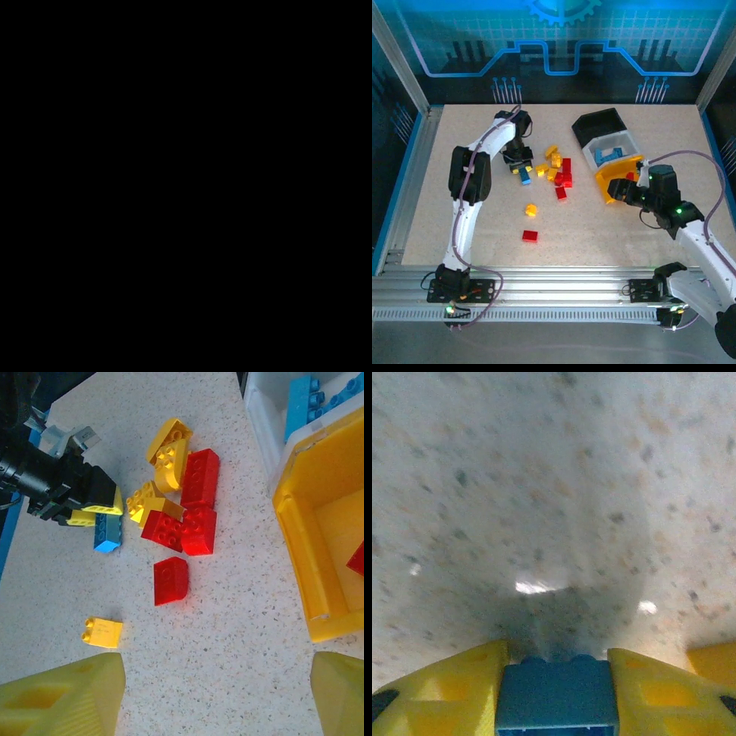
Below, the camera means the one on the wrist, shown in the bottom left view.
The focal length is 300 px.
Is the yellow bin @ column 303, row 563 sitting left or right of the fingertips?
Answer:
right
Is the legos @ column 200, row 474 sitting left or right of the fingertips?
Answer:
left
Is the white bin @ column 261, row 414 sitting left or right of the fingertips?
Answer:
right
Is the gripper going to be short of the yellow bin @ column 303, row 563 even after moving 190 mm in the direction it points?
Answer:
no
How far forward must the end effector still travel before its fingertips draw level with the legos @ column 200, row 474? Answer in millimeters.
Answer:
262 mm
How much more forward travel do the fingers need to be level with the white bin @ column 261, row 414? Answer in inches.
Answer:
9.0 in
